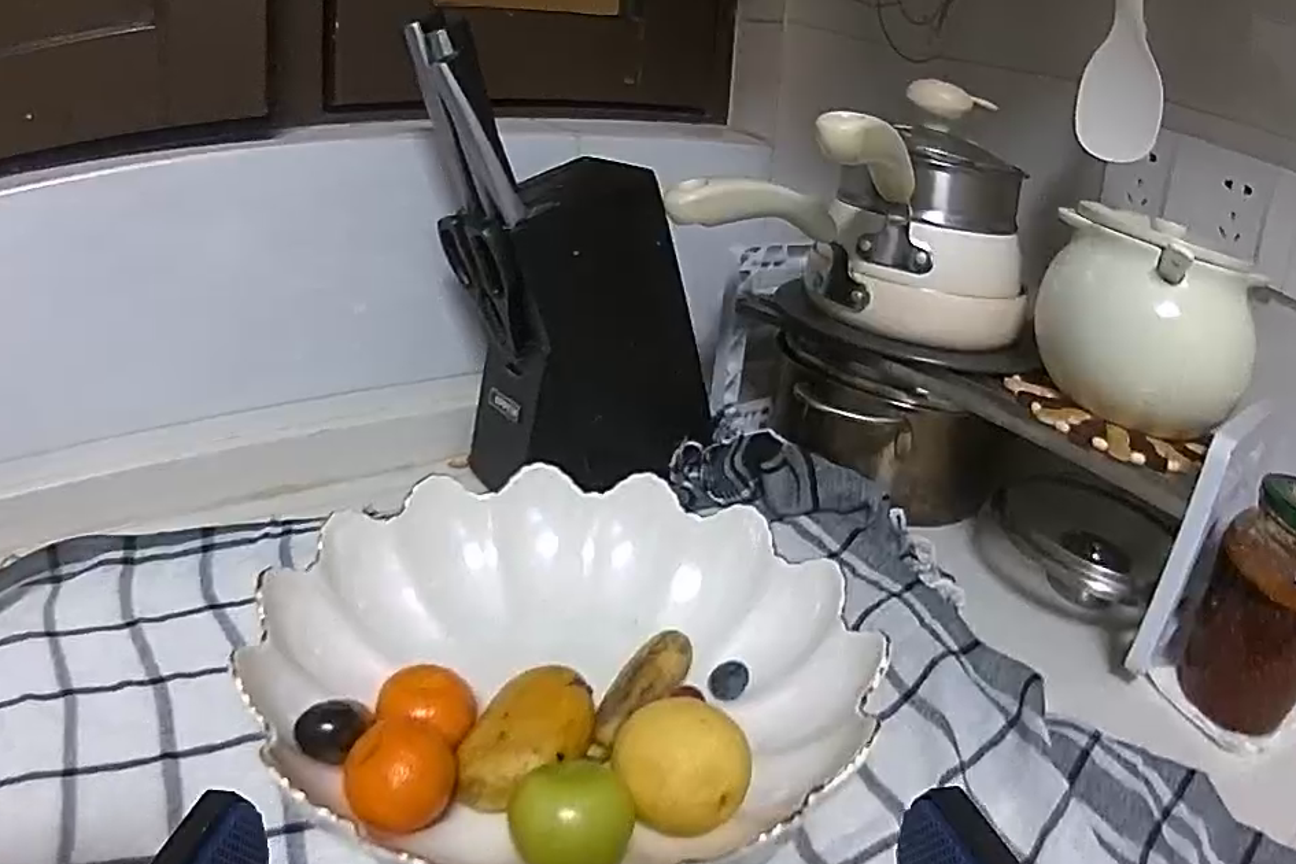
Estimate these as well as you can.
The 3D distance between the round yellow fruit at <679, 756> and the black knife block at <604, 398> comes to 30.2 centimetres.
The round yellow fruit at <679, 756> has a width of 4.9 centimetres.
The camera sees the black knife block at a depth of 55.9 centimetres.
